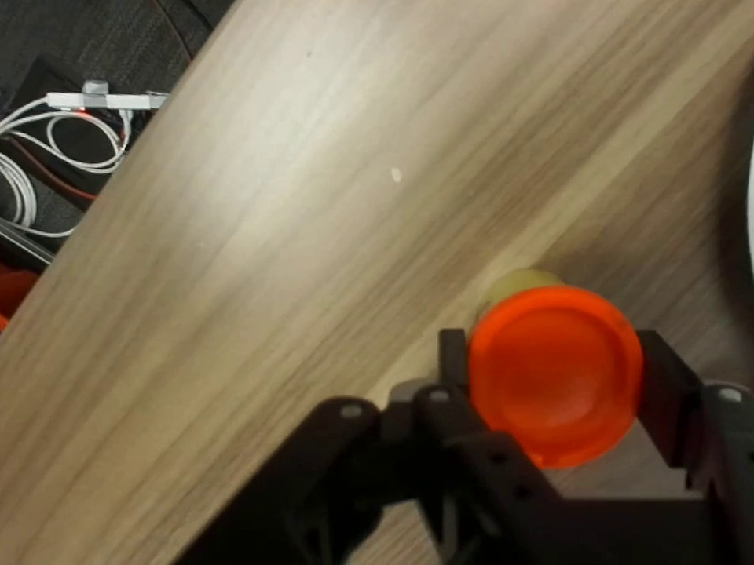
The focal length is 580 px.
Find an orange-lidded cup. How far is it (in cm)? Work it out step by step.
Position in the image: (555, 348)
Opposite edges: (470, 336), (636, 410)
Size in the image = √((636 − 470)² + (410 − 336)²) = 182 px
True size ≈ 5.0 cm
Distance = focal length × true size ÷ size in the image = 580 × 5.0 ÷ 182 = 15.9 cm
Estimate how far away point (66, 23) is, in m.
1.182
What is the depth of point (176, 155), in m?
0.196
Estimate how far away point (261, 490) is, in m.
0.094
